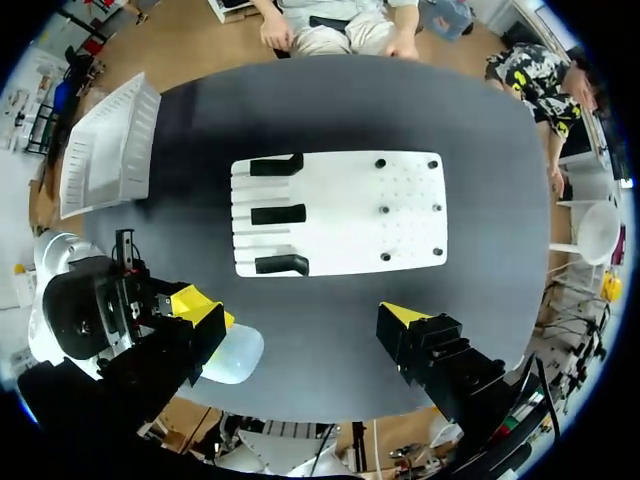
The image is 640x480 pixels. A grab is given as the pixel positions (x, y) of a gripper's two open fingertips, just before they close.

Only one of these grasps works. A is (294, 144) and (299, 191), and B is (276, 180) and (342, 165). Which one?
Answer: A

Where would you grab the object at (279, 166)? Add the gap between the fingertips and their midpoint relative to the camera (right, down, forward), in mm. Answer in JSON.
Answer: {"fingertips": [[278, 153], [279, 185]], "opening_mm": 42, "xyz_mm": [-38, -81, 257]}

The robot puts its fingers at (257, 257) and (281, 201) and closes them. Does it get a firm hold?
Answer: No

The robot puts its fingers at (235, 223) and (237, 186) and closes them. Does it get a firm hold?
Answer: No

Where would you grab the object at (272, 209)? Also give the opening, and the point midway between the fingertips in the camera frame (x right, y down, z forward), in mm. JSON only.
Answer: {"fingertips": [[280, 199], [281, 232]], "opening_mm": 41, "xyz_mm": [-34, -22, 261]}

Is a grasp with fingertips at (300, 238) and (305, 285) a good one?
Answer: Yes

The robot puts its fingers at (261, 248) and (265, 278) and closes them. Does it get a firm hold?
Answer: Yes

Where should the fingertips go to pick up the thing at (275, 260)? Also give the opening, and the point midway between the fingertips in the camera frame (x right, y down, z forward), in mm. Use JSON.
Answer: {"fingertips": [[282, 246], [285, 278]], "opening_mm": 41, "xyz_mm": [-31, 36, 264]}

